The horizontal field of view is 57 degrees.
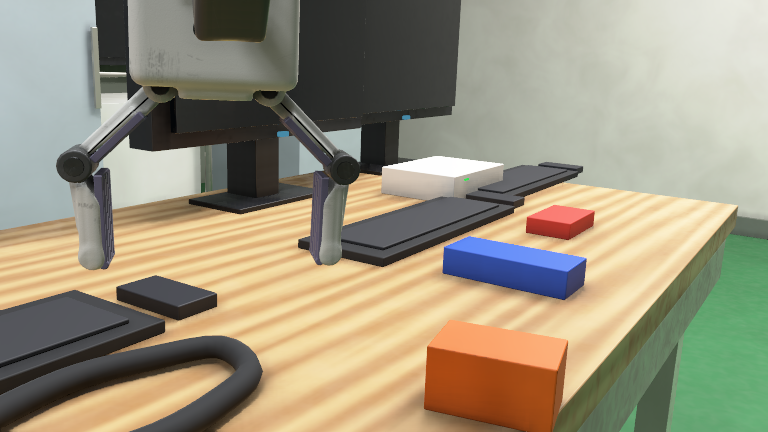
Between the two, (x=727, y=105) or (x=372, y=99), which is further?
(x=727, y=105)

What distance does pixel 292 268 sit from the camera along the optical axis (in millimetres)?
1003

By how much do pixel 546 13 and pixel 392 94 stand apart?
3626 millimetres

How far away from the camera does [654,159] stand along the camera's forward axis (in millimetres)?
4809

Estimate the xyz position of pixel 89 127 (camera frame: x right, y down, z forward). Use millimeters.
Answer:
(-935, -281, 2247)

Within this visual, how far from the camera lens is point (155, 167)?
2.669m

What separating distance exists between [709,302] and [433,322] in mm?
2822

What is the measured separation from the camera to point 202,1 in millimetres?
225

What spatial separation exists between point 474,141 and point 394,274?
4.628 meters

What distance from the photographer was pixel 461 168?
157.1 centimetres

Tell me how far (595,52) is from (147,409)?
4.795 metres

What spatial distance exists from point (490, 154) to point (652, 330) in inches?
180.90

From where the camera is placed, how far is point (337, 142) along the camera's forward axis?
348.3cm

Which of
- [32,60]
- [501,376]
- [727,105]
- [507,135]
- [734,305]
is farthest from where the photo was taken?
[507,135]

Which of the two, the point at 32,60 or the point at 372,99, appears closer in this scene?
the point at 372,99

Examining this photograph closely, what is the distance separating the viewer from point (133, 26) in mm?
295

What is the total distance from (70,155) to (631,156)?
495.2 cm

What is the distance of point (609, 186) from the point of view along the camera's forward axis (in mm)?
5006

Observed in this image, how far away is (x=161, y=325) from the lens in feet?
2.473

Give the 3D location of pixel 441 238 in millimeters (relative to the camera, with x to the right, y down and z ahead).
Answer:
(95, 37, 1164)

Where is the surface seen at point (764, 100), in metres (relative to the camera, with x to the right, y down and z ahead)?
(2.362, -0.717, 4.393)

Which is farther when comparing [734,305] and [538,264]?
[734,305]

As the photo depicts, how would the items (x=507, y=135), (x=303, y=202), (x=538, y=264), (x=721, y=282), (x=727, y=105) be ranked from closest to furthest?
1. (x=538, y=264)
2. (x=303, y=202)
3. (x=721, y=282)
4. (x=727, y=105)
5. (x=507, y=135)
